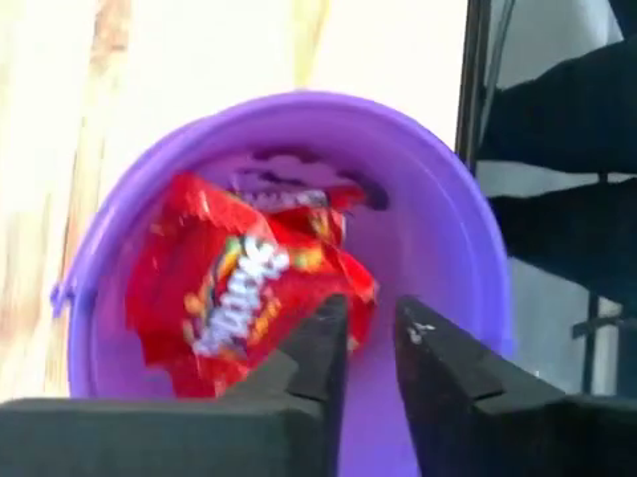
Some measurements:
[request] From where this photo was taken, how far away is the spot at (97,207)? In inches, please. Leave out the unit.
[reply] 8.2
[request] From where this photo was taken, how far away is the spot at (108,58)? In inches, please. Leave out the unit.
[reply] 8.3
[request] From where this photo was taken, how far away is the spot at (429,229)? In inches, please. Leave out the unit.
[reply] 7.2
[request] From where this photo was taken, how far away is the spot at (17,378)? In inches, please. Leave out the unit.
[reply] 7.7
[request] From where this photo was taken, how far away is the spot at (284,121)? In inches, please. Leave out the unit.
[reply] 5.4
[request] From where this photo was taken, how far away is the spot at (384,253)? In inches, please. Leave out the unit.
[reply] 8.0
